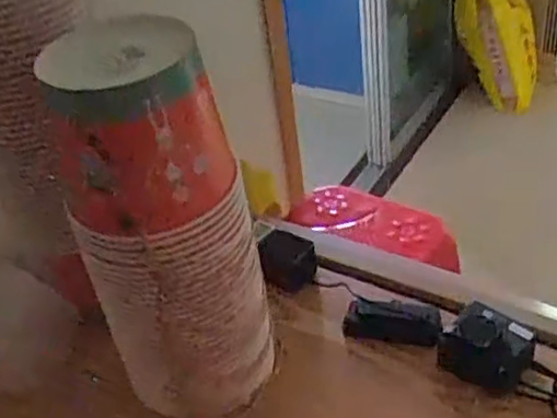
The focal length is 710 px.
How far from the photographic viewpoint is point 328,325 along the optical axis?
2.629 feet

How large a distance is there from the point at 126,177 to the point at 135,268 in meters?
0.093

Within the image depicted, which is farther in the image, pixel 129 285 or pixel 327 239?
pixel 327 239

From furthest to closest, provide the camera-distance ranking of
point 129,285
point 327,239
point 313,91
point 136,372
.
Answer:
1. point 313,91
2. point 327,239
3. point 136,372
4. point 129,285

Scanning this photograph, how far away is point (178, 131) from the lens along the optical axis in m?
0.559

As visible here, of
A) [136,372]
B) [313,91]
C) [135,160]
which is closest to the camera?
[135,160]

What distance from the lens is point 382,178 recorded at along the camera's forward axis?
7.969 ft

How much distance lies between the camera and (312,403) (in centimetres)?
73.8

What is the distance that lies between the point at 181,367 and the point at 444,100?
80.09 inches

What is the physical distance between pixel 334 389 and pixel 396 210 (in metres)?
0.527

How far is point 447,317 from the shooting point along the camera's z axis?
0.782 metres

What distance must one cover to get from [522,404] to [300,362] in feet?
0.764

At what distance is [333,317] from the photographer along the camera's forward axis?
0.808 m

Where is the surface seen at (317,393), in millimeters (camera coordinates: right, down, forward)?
(42, 196, 745)

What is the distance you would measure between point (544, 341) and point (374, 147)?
159.7 cm

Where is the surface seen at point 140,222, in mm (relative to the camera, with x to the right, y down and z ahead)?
(-115, 12, 590)

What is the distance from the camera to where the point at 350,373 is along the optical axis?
0.757 m

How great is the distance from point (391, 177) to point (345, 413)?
1767 mm

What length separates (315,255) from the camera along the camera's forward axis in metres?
0.895

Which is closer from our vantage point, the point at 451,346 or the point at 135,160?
the point at 135,160

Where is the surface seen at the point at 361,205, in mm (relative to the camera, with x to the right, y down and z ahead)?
(148, -7, 1261)

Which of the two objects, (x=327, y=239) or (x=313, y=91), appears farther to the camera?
(x=313, y=91)

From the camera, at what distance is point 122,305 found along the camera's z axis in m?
0.655
